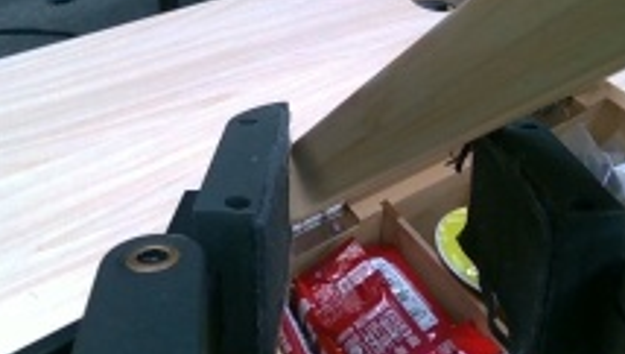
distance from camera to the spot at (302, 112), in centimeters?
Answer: 40.8 cm
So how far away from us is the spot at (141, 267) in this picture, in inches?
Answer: 2.7 in
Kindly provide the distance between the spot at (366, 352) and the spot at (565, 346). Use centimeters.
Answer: 13.5 cm
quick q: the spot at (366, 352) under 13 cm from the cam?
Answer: no
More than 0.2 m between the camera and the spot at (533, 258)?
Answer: no
